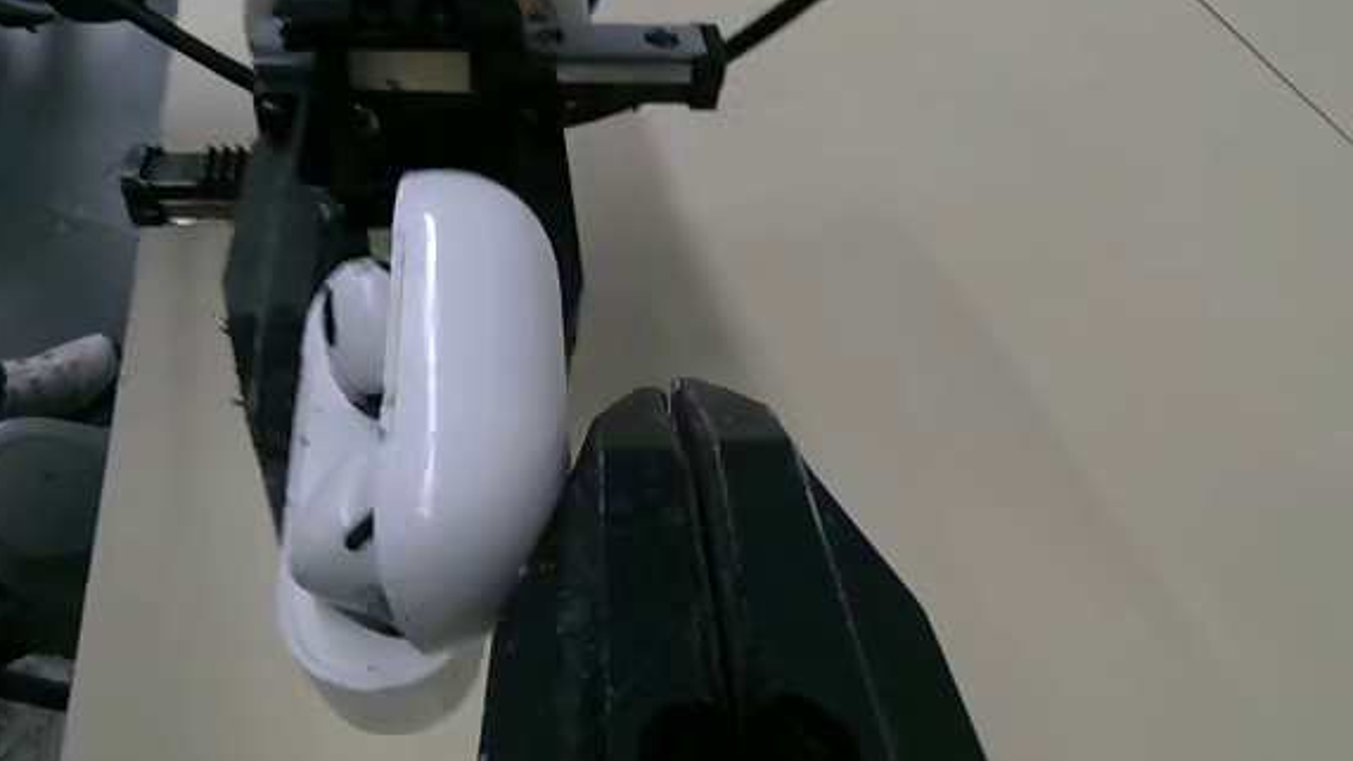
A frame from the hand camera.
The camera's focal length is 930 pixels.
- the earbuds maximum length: 1.4 centimetres
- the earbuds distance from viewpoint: 8.7 centimetres
